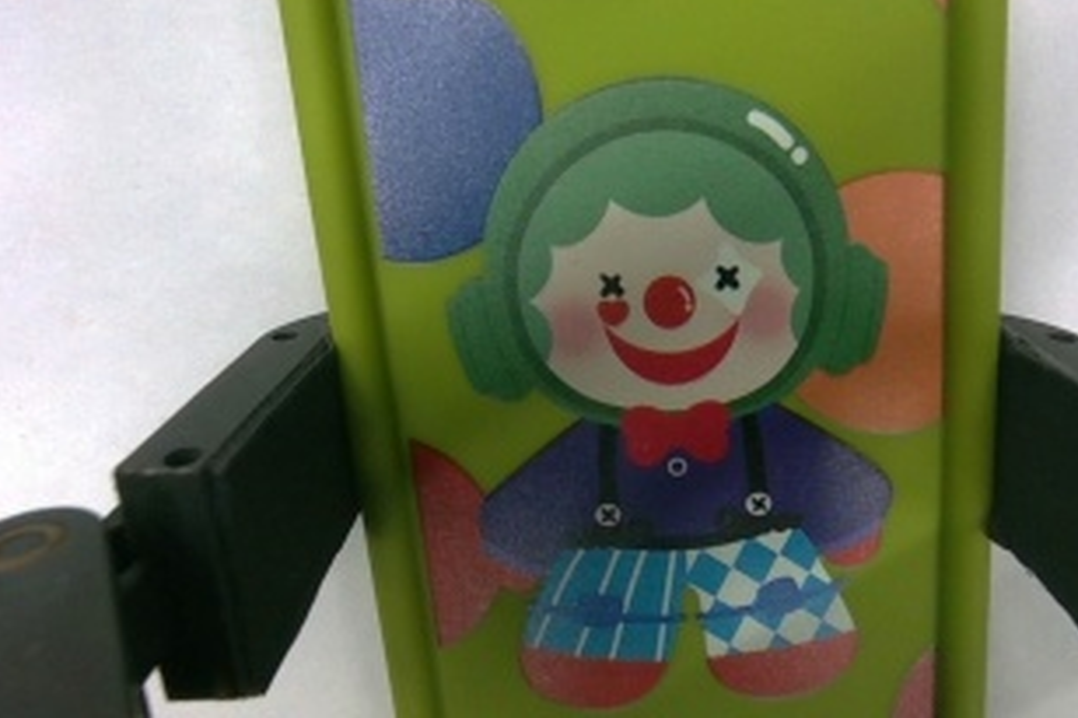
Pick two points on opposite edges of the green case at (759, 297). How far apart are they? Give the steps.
Actual span ≈ 7.0 cm
Endpoints: (330, 297), (995, 297)
Span in pixels = 995 − 330 = 665 px
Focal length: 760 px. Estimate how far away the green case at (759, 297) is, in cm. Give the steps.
Distance from the camera = focal length × actual span ÷ span in pixels = 760 × 7.0 ÷ 665 = 8.0 cm
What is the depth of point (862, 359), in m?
0.081
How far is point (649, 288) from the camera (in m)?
0.079
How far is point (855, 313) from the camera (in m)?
0.080
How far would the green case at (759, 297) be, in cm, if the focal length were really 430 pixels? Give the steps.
Distance from the camera = focal length × actual span ÷ span in pixels = 430 × 7.0 ÷ 665 = 4.5 cm
